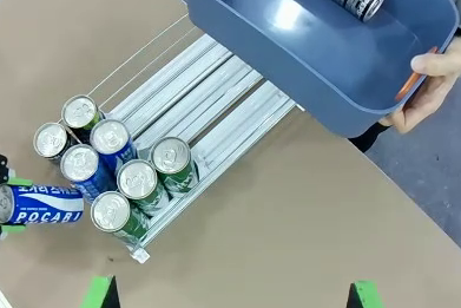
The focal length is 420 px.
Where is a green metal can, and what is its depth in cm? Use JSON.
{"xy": [138, 181], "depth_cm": 52.8}
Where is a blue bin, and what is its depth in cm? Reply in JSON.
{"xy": [340, 65], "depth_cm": 50.9}
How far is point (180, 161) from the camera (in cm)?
53.4
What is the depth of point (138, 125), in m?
0.695
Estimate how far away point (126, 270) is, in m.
0.634
